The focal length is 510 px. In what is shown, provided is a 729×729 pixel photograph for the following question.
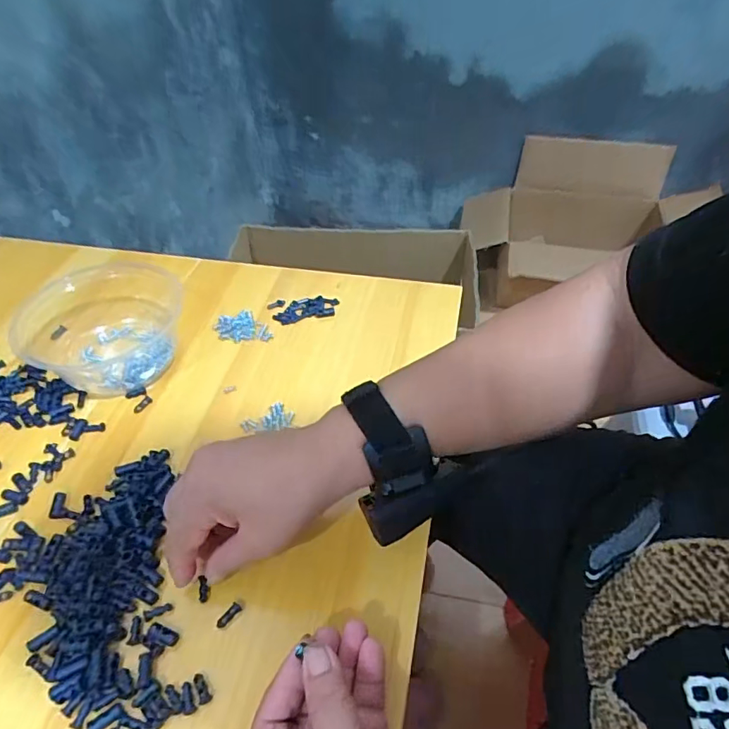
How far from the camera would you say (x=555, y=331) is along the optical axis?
27.2cm

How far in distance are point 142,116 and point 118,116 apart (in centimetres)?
6.4

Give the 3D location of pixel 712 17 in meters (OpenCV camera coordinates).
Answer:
(0.692, -0.689, 1.024)

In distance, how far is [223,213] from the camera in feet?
4.020

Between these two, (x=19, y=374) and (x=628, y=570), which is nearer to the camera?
(x=628, y=570)

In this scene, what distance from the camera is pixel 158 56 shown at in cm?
98.4

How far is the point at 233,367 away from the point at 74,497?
0.165 metres

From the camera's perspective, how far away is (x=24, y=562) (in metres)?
0.339

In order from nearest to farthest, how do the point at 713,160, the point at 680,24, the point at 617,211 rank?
the point at 680,24 < the point at 713,160 < the point at 617,211

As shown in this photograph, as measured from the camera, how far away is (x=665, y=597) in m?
0.218

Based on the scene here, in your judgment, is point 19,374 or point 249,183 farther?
point 249,183

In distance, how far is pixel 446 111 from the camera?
1268mm

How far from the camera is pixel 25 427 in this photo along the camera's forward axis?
42.5 centimetres

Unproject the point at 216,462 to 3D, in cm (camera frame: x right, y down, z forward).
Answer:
(-8.3, 5.5, 28.5)

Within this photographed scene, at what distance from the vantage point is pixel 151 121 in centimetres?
96.8

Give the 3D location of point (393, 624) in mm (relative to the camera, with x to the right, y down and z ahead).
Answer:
(18, 160, 305)

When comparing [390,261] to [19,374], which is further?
[390,261]

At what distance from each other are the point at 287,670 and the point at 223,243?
110.4 cm

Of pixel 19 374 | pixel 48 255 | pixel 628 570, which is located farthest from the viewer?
pixel 48 255

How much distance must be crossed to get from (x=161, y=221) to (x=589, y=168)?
1.013 m

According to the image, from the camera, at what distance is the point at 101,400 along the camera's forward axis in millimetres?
439

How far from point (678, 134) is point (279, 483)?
1326mm

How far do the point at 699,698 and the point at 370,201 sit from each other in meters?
1.407
